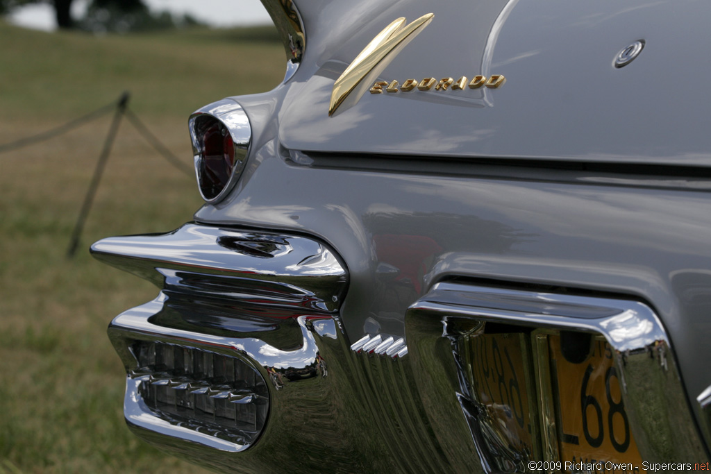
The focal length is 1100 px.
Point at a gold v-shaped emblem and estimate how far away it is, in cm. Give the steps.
Location: (376, 56)
Edge pixels: (328, 107), (433, 13)
Size in the image = sqrt((433 - 328)^2 + (107 - 13)^2) = 141 px
Physical size: about 15.5 cm
Distance from the camera = focal length * physical size / size in the image = 1100 * 15.5 / 141 = 120.9 cm
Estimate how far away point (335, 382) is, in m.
1.18
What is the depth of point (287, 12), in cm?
135.7
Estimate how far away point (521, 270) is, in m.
1.03
